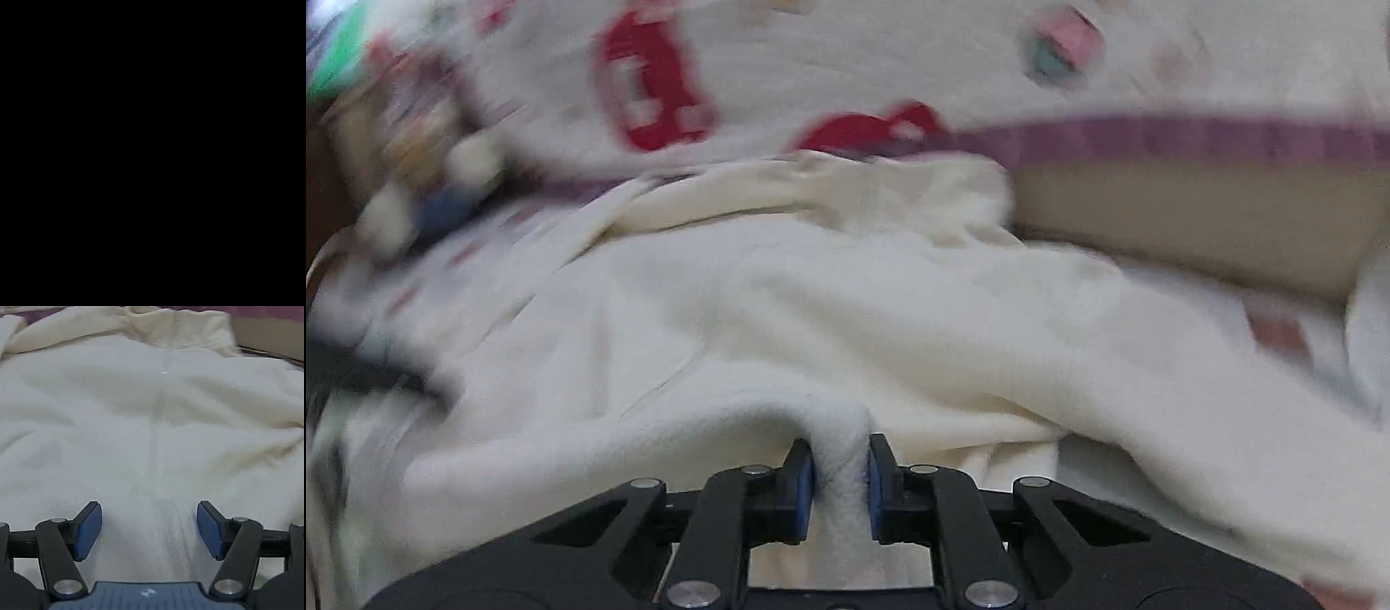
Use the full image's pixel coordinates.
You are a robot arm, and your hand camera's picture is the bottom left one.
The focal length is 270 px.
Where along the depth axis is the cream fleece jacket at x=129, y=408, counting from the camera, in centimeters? 34.1 centimeters
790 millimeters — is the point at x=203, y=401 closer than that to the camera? yes
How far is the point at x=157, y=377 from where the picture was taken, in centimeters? 34.9 centimeters
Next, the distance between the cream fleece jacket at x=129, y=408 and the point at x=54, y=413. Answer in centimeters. 9.5 centimeters
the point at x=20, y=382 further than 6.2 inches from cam yes
